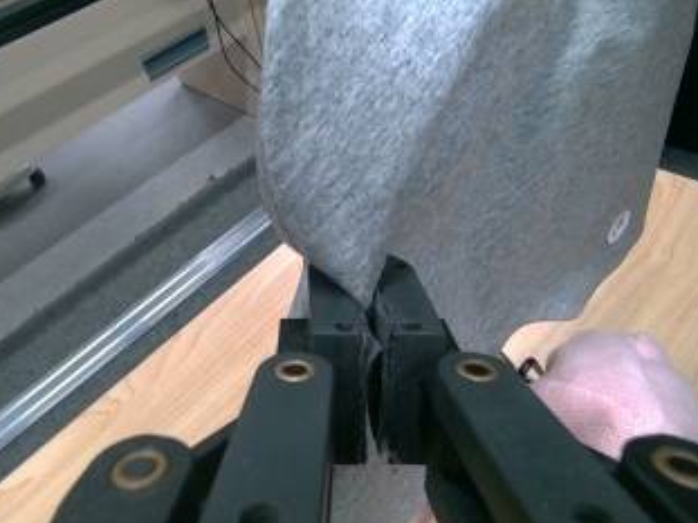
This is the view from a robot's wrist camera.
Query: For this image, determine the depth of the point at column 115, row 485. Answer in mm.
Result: It's roughly 51 millimetres from the lens.
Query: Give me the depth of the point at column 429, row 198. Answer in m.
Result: Maybe 0.110 metres.
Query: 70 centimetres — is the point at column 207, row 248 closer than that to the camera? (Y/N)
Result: N
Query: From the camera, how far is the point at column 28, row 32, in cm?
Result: That's 71.4 centimetres.
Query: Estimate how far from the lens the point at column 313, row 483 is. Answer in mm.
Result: 50 millimetres from the camera.
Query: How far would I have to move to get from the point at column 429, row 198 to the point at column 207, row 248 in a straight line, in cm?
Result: Approximately 124.8 centimetres.
